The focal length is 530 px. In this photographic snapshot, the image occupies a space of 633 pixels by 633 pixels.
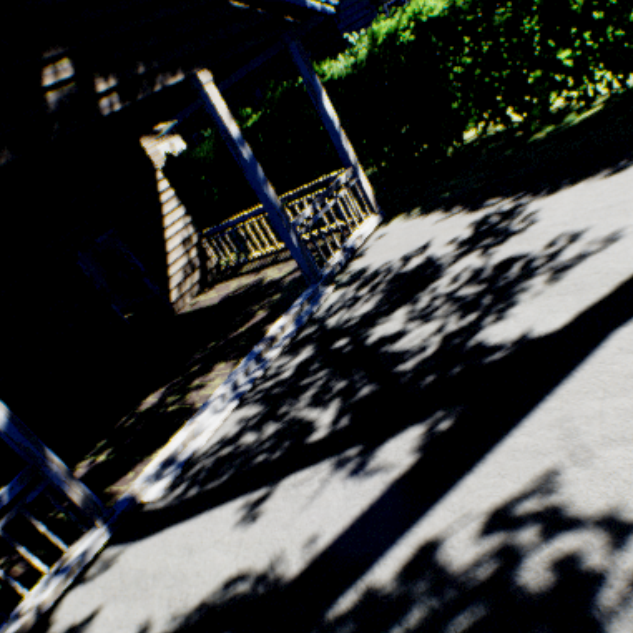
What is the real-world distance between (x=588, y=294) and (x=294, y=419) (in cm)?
327

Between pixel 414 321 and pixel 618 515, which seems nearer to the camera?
pixel 618 515

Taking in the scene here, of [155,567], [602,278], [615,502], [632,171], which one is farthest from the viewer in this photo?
[632,171]

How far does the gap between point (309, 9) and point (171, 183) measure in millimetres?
13205

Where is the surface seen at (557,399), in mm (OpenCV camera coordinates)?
(1896, 672, 4076)

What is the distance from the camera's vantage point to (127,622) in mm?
4365

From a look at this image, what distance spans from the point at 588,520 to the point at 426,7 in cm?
1032

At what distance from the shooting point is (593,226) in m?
6.20

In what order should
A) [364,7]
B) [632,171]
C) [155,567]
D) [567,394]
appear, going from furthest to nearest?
[364,7], [632,171], [155,567], [567,394]

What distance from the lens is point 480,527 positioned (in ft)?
11.1

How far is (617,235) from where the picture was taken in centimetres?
578

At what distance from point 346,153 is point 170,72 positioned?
12.3 ft

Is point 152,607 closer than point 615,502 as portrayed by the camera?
No

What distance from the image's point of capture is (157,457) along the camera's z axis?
640 cm

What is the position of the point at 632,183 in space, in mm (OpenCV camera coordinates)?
(3869, -1579, 6654)

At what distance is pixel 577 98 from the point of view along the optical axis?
931 cm

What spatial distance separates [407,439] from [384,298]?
3.23 meters

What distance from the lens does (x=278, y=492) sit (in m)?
4.88

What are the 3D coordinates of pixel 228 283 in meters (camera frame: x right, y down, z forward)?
(-2.04, -0.68, 12.64)

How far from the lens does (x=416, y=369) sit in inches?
217

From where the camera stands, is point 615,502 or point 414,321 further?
point 414,321

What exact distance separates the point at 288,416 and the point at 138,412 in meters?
3.39

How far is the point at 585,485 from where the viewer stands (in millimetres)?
3268
